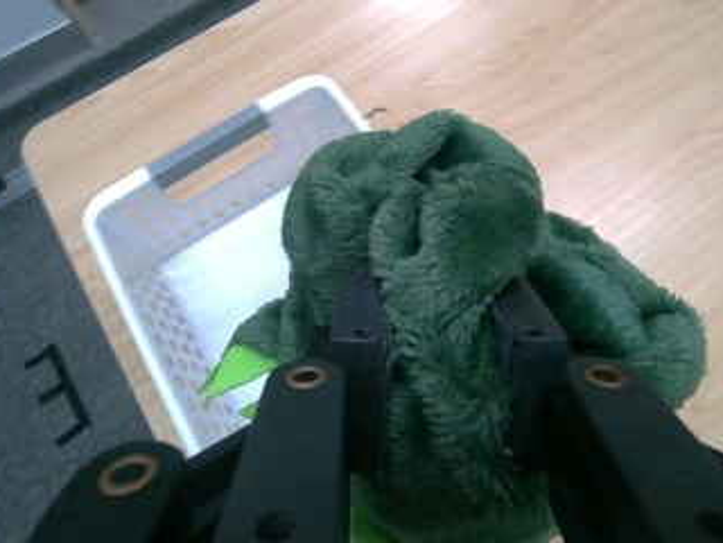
### What's the z-distance of the surface at (369, 360) from the camera?
~0.075 metres

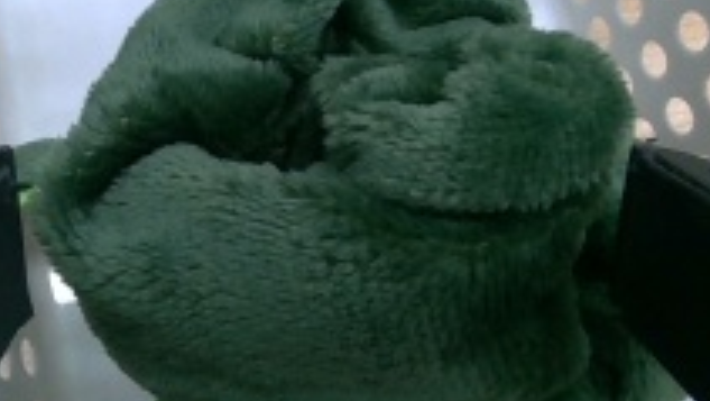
### What's the z-distance of the surface at (388, 294) from the camera?
~0.092 metres

